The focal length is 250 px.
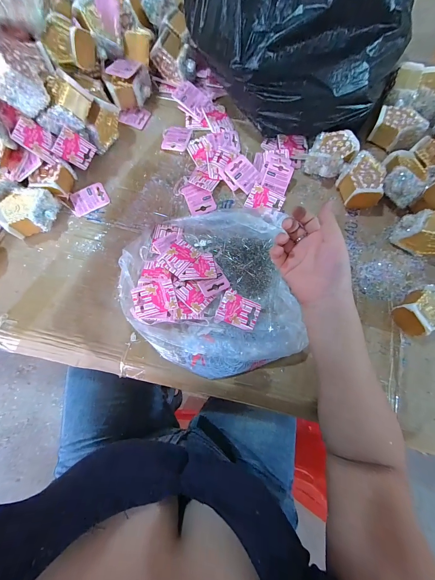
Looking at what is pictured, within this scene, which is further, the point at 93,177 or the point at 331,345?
the point at 93,177

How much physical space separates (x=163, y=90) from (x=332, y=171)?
373 millimetres

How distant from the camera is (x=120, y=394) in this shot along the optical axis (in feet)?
1.577

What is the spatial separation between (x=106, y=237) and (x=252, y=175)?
0.276m

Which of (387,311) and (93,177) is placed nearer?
(387,311)

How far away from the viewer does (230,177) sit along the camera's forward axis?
0.451 metres

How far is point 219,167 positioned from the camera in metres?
0.454

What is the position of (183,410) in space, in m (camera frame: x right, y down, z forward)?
(-0.134, 0.471, 0.991)

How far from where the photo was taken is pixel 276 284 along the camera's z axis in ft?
1.299

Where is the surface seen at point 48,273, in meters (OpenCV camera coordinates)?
(-0.277, -0.028, 0.419)

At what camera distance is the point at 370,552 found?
0.730 ft

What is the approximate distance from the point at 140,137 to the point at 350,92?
14.38 inches

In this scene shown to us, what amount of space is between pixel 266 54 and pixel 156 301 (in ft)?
1.272

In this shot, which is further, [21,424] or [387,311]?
[21,424]

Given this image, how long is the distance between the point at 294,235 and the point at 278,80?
0.810 ft

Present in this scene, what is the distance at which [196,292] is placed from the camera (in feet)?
1.276

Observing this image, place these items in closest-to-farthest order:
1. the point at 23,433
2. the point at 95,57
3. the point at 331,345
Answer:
the point at 331,345 → the point at 95,57 → the point at 23,433

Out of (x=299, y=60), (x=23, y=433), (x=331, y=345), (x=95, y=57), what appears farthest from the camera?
(x=23, y=433)

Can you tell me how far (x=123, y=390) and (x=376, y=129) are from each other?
664 millimetres

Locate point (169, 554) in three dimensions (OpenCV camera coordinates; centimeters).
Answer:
(-4.1, 22.2, 21.4)

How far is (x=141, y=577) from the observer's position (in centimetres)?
19.2

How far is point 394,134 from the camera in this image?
1.449 ft

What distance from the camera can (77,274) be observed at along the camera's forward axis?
41.9cm
